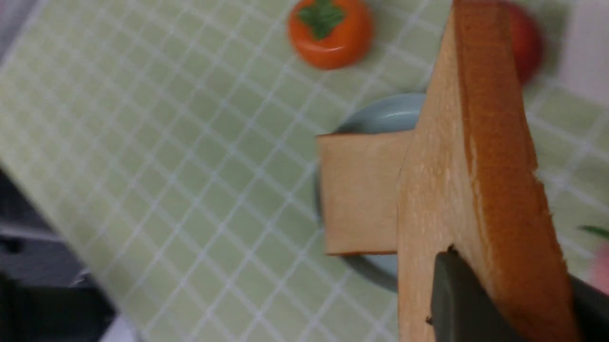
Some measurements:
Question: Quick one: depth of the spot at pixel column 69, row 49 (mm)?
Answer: About 720 millimeters

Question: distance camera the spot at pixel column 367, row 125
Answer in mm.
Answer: About 437 millimeters

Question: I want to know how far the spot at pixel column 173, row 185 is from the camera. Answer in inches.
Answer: About 21.5 inches

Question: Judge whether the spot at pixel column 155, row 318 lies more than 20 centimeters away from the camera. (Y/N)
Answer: Y

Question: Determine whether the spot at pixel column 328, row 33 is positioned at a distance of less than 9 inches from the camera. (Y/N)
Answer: N

